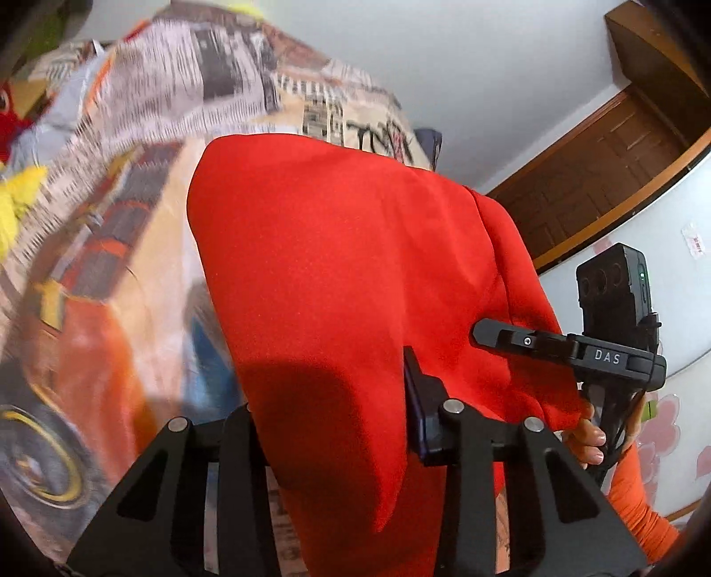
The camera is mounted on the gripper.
The camera depth at point (290, 432) is 7.1 centimetres.
The camera depth at the large red garment at (347, 275) is 9.3 centimetres.
The camera depth at point (205, 381) is 16.5 centimetres.
The camera depth at point (344, 221) is 10.4 centimetres.
The camera depth at point (283, 130) is 36.6 centimetres.
The camera depth at point (303, 294) is 8.4 centimetres.
Point (154, 106) is at a depth of 23.9 centimetres.
